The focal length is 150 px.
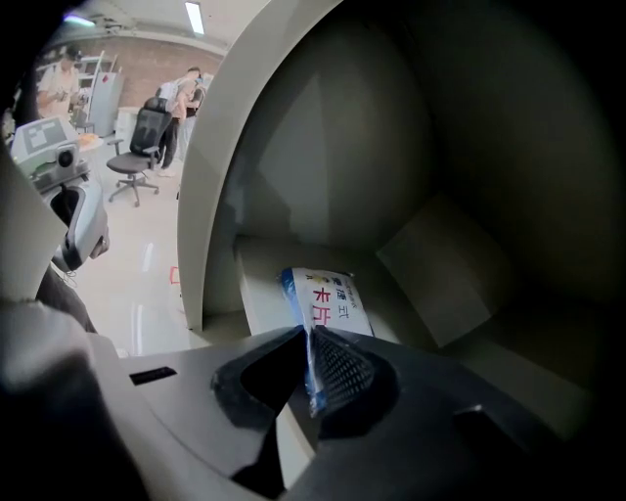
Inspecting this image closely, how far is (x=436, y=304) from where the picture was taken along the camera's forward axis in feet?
0.862

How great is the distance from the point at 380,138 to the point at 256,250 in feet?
0.571

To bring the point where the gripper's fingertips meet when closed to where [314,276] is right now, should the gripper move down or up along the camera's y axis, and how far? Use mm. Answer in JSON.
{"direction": "up", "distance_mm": 29}

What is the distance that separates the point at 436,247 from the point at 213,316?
19.07 inches

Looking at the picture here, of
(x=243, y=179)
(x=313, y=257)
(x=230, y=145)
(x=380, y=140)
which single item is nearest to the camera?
(x=230, y=145)

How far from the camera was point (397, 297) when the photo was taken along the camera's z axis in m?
0.278

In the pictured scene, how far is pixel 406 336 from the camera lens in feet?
0.666

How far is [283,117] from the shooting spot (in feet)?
0.275

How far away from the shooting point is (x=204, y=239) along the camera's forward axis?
0.093 meters

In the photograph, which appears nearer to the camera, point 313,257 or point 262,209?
point 262,209

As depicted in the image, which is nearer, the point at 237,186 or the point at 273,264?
the point at 237,186

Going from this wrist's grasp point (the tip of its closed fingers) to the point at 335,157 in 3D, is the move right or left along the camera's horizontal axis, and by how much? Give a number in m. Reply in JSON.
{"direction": "right", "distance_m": 0.029}

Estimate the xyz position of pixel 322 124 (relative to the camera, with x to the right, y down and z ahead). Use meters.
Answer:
(0.007, -0.103, 0.097)

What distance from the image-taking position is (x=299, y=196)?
14.4 centimetres

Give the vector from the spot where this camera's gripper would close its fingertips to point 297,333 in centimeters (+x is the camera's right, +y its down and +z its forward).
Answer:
(-0.4, 0.4, -1.1)

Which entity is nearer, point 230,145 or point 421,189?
point 230,145

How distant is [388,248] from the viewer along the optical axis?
355mm

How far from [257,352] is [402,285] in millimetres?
360

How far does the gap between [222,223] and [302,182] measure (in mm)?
86

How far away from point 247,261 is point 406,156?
229mm

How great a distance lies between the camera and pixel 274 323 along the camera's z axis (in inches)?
4.07

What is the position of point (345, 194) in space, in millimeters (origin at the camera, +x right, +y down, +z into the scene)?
(39, -70, 168)

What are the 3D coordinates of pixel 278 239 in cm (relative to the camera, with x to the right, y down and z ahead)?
(-4.2, -1.6, 17.6)

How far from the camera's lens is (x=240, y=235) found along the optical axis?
14.6cm

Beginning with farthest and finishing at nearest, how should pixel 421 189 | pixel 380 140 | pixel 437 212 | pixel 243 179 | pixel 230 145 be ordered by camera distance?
pixel 437 212, pixel 421 189, pixel 380 140, pixel 243 179, pixel 230 145

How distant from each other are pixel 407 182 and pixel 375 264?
18.7 cm

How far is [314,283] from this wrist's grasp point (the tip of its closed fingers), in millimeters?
39
